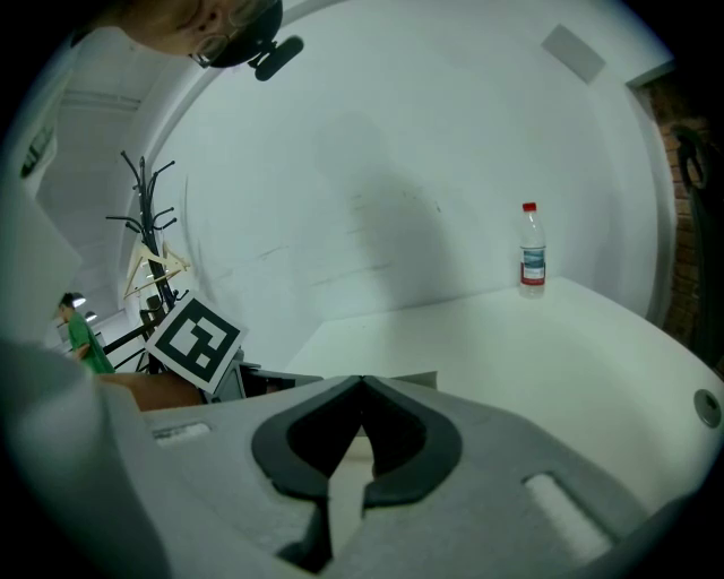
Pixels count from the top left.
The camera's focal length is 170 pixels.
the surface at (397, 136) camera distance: 0.377 m
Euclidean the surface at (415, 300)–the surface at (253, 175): 0.715 m
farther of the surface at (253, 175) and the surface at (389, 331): The surface at (253, 175)
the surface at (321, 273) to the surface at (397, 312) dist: 0.273 m
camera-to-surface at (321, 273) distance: 0.549 m
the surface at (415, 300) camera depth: 0.501 m
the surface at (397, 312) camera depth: 0.507 m
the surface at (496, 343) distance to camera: 0.262 m
